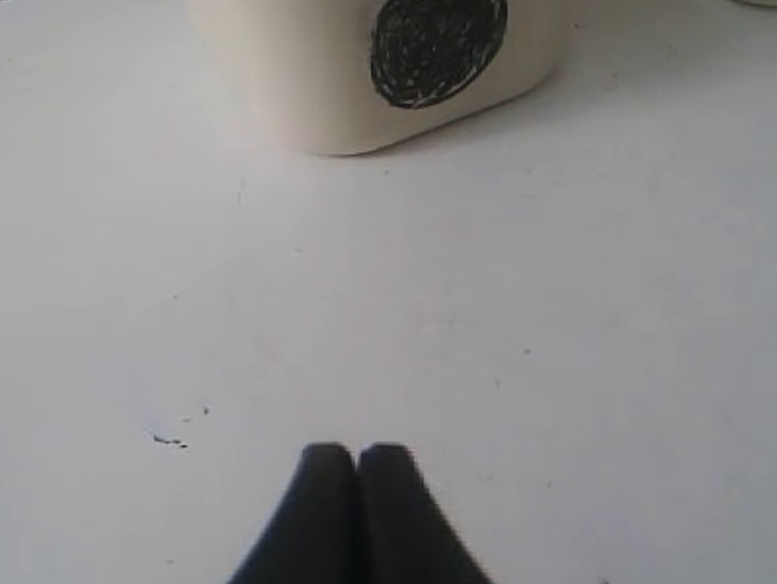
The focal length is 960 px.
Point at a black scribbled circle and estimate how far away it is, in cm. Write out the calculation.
Pixel: (438, 32)
Opposite edges: (370, 71), (505, 0)
Apparent size = sqrt((505 - 370)^2 + (71 - 0)^2) = 153 px
Physical size: about 6.9 cm
Depth = focal length * physical size / apparent size = 960 * 6.9 / 153 = 43.3 cm
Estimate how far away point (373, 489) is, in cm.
10.2
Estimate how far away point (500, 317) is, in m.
0.365
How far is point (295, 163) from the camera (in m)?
0.475
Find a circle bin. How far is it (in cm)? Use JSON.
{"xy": [366, 26], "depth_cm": 41.4}
